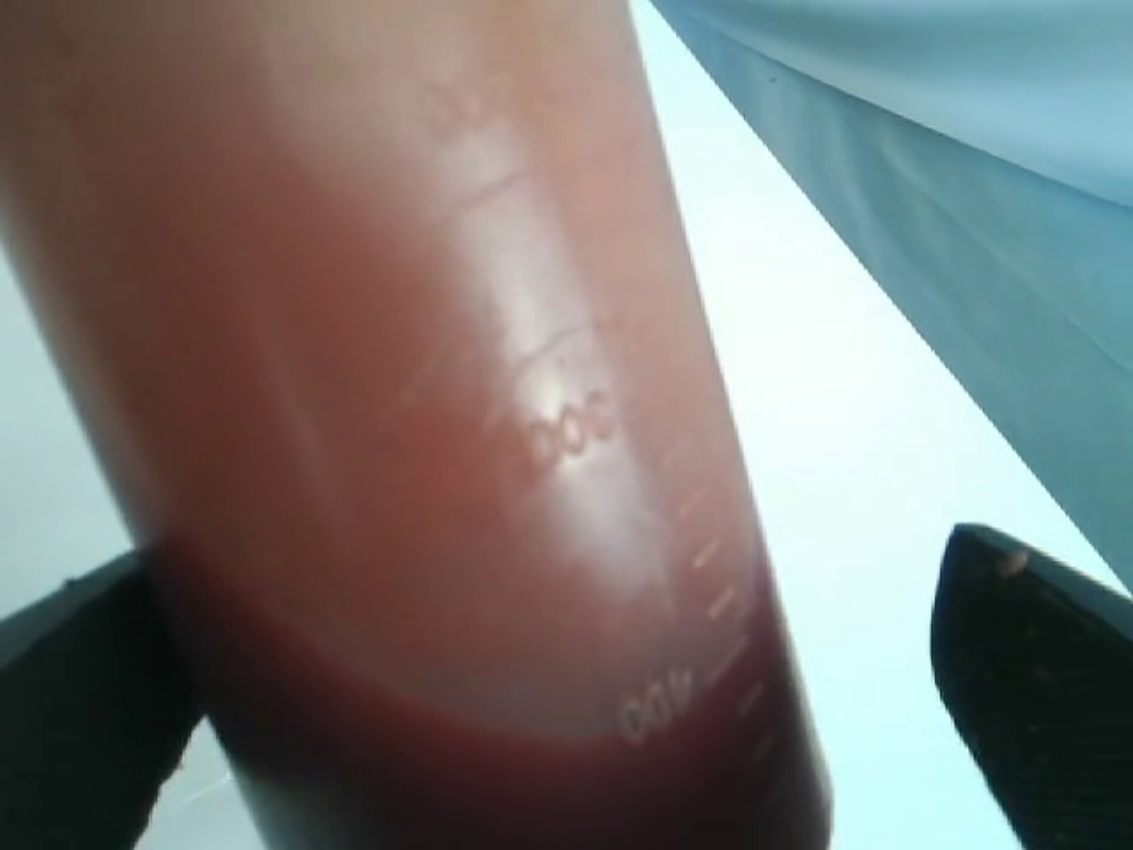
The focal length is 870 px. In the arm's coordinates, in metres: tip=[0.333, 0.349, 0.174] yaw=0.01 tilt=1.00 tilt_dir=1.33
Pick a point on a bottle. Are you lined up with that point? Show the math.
Bottle: at (408, 390)
Spot straight below the gripper: (326, 831)
Error right in the image ≈ -0.034 m (measured parallel to the ground, though from here the point appears right of the landing spot)
Error up in the image ≈ 0.005 m
Image right, in the arm's axes = (cos(yaw), sin(yaw)) = (cos(0.01), sin(0.01)) = (1.000, 0.010)
Image up, in the arm's axes = (-sin(yaw), cos(yaw)) = (-0.010, 1.000)
Move = error right × image right + error up × image up = -0.034 × (1.000, 0.010) + 0.005 × (-0.010, 1.000) = (-0.034, 0.005) m
Goal = tip + move = (0.333, 0.349) + (-0.034, 0.005) = (0.299, 0.354) m
Distance to move = √((-0.034)² + 0.005²) = 0.034 m
Lined up (within 0.02 m)? 0.034 ≥ 0.02, so no
